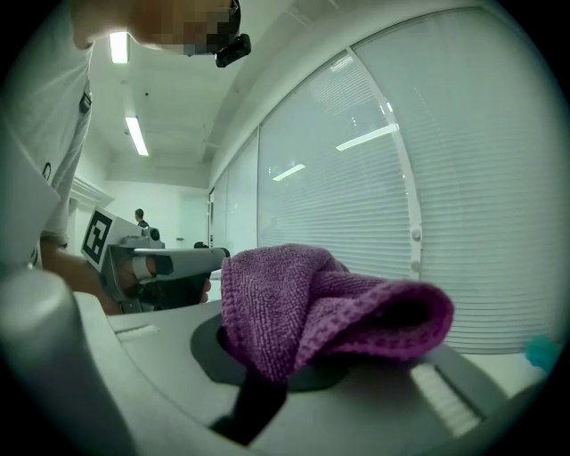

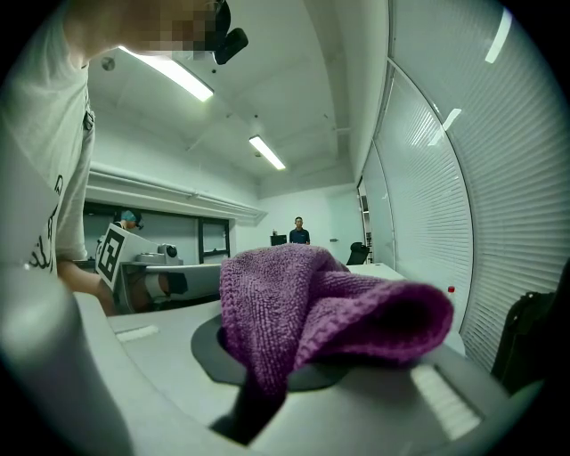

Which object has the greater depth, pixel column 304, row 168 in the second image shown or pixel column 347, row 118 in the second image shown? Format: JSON {"answer": "pixel column 304, row 168 in the second image shown"}
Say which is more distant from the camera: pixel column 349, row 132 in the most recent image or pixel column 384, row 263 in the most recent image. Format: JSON {"answer": "pixel column 349, row 132 in the most recent image"}
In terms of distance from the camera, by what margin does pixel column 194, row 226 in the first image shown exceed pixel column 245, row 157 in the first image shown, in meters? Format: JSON {"answer_m": 1.94}
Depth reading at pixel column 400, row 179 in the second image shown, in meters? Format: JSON {"answer_m": 1.06}
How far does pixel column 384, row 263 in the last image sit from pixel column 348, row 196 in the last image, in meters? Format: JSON {"answer_m": 2.25}
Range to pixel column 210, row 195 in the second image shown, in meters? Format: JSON {"answer_m": 2.33}
